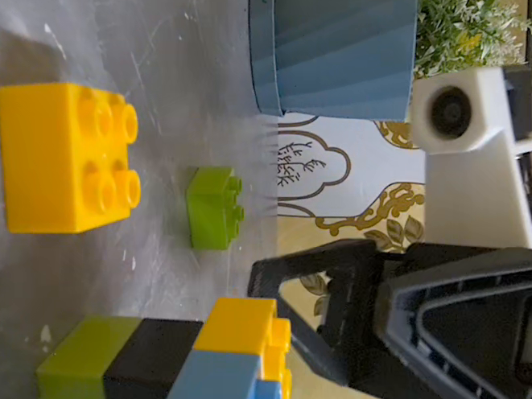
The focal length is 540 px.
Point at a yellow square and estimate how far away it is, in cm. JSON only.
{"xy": [67, 127], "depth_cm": 11.9}
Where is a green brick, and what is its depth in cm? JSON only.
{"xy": [72, 372], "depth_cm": 14.0}
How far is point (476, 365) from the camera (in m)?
0.201
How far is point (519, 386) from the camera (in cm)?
19.2
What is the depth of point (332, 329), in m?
0.233
